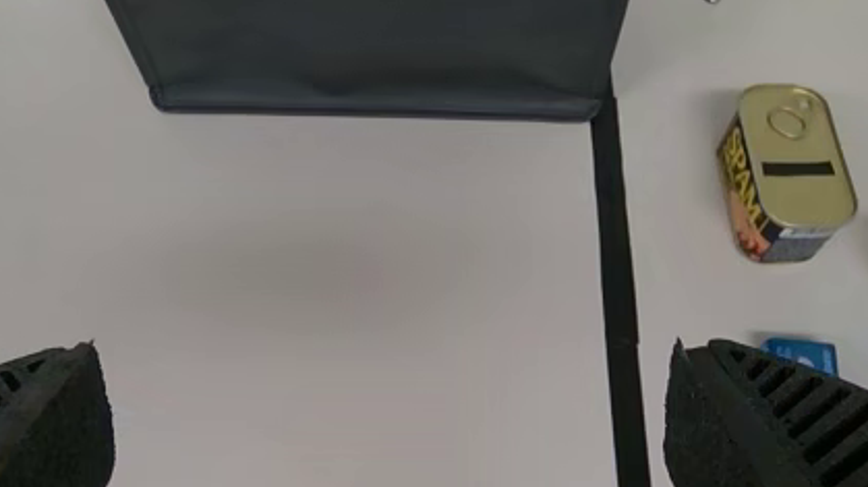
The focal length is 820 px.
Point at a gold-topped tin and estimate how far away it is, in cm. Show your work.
Location: (788, 185)
Endpoints: (767, 85), (804, 260)
Size in the image = sqrt((804 - 767)^2 + (260 - 85)^2) = 179 px
True size: about 11.0 cm
Depth = focal length * true size / size in the image = 820 * 11.0 / 179 = 50.4 cm
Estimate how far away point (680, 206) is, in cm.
51.0
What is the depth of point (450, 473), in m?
0.44
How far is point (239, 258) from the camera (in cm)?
48.8
